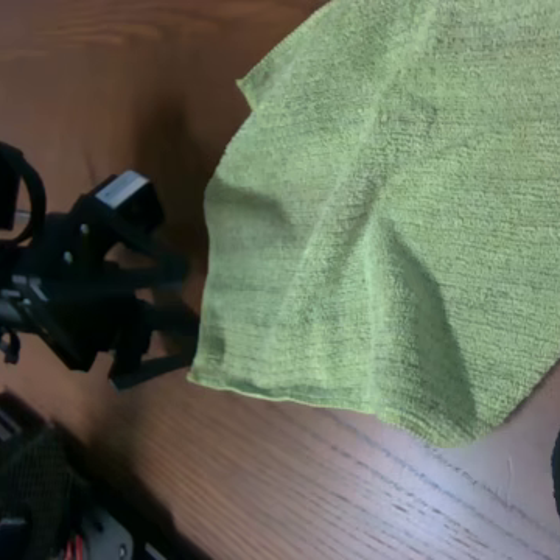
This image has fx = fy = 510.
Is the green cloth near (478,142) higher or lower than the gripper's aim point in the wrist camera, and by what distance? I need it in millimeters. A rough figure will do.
27 up
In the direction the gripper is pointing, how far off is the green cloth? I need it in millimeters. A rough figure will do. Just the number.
193
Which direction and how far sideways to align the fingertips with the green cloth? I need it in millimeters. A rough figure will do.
90 right
